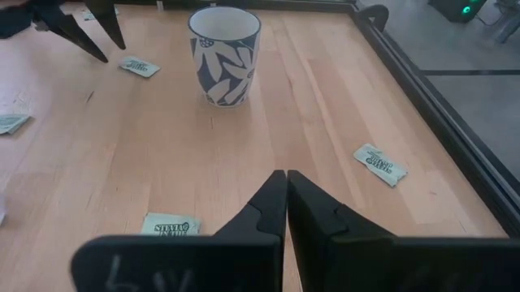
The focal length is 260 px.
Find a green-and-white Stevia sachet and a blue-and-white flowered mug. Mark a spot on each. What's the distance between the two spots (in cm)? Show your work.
Green-and-white Stevia sachet: pixel (369, 155), depth: about 34.1 cm
Blue-and-white flowered mug: pixel (224, 27), depth: about 33.6 cm
Gap in the image plane: about 25.0 cm
Depth gap = 34.1 - 33.6 = 0.5 cm
Total distance = sqrt(gap in the image plane^2 + depth gap^2) = sqrt(25.0^2 + 0.5^2) = 25.0 cm
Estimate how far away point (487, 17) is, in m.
3.028
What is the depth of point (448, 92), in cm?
206.1
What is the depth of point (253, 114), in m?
0.367
